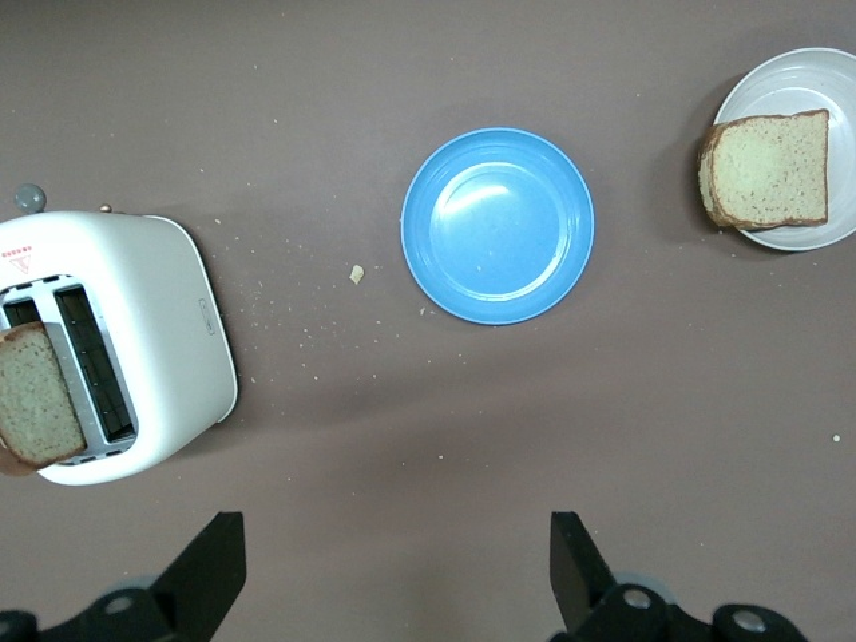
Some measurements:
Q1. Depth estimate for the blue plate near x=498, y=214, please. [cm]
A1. 54 cm

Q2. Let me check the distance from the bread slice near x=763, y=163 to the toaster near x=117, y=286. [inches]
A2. 24 in

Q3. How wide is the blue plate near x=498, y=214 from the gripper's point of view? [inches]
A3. 8 in

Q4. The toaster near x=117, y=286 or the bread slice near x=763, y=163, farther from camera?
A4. the bread slice

